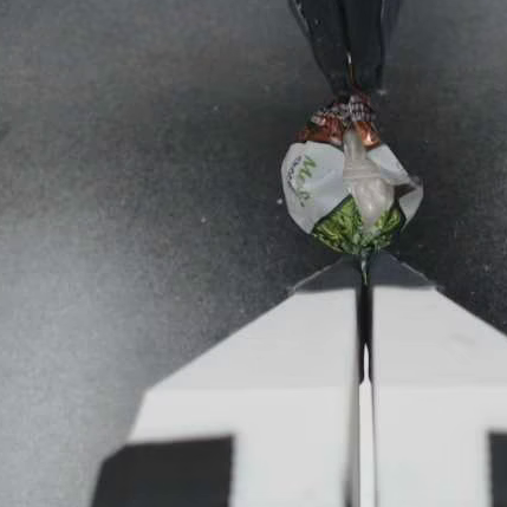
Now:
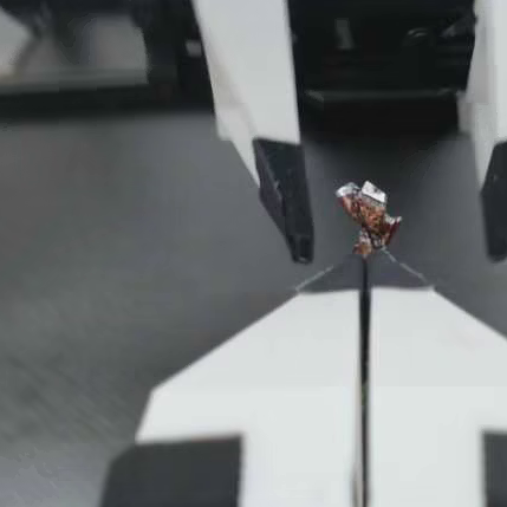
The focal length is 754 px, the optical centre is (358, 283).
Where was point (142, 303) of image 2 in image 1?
[80, 56]
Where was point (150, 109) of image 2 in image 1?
out of view
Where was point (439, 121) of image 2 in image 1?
out of view
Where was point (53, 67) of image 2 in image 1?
out of view
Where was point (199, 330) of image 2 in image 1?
[147, 85]
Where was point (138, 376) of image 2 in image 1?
[91, 141]
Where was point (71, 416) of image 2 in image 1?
[29, 189]
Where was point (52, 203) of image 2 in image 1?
out of view
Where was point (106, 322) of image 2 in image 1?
[45, 81]
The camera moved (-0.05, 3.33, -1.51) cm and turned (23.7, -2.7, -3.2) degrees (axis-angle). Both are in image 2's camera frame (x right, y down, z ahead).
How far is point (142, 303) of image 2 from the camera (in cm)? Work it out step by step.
Same point in image 1: (80, 56)
Lens distortion: small
Corrected for the turn = (80, 56) rotated by (-23.7, 2.7, 3.2) degrees = (134, 362)
Parallax in y = 362 - 303 = 59 px
Pixels from centre = 362 - 283 = 79 px
Depth = (focal length × move down - pixels from centre × move ahead) / parallax = (754 × 3.33 - 79 × (-1.51)) / 59 = (2510.82 - (-119.29)) / 59 = 2630.11 / 59 = 44.6 cm
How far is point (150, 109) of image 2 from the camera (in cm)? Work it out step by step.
Same point in image 1: out of view, so can't triangulate
Depth by eye ≈ 59.6 cm
